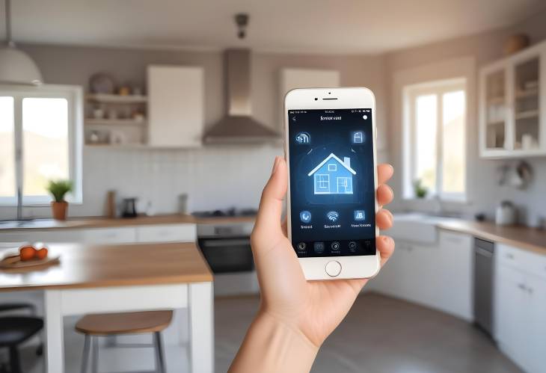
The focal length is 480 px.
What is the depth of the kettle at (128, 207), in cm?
416.0
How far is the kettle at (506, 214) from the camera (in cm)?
366.6
